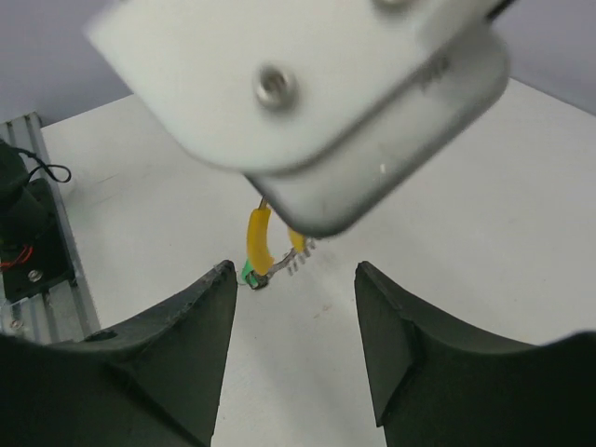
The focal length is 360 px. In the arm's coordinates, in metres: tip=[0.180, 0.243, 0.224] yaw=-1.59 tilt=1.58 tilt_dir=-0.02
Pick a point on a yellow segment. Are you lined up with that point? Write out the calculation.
Yellow segment: at (259, 227)
Spot straight below the gripper: (317, 404)
Offset right in the picture ≈ -0.030 m
Offset up in the picture ≈ 0.073 m
Picture right, in the arm's axes = (cos(yaw), sin(yaw)) = (cos(-1.59), sin(-1.59)) = (-0.019, -1.000)
Picture up, in the arm's axes = (-sin(yaw), cos(yaw)) = (1.000, -0.019)
Move = offset right × picture right + offset up × picture up = -0.030 × (-0.019, -1.000) + 0.073 × (1.000, -0.019) = (0.074, 0.029) m
Target = tip + move = (0.180, 0.243) + (0.074, 0.029) = (0.254, 0.272) m
Length of the move = √(0.074² + 0.029²) = 0.079 m
Lined up (within 0.02 m)? 0.079 ≥ 0.02, so no
